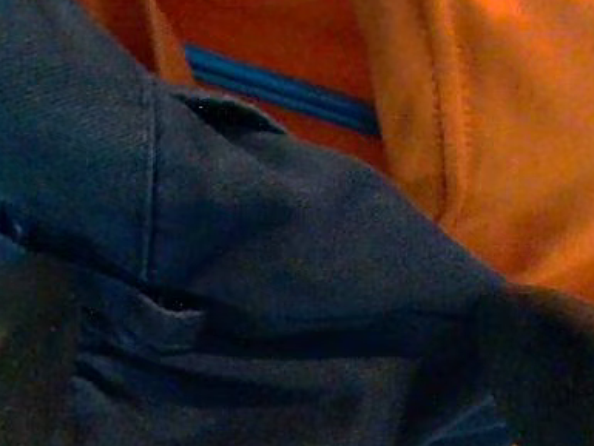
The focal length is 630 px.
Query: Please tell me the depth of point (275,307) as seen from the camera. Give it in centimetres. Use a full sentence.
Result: The distance between the lens and point (275,307) is 9.8 cm.
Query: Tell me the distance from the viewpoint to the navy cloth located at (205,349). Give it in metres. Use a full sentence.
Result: The distance between the lens and the navy cloth located at (205,349) is 0.100 m.
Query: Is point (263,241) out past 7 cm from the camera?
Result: yes
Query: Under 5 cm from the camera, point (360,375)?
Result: no
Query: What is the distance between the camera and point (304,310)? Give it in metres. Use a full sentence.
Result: The depth of point (304,310) is 0.098 m.
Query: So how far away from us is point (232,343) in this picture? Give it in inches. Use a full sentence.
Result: The camera sees point (232,343) at a depth of 4.0 in.
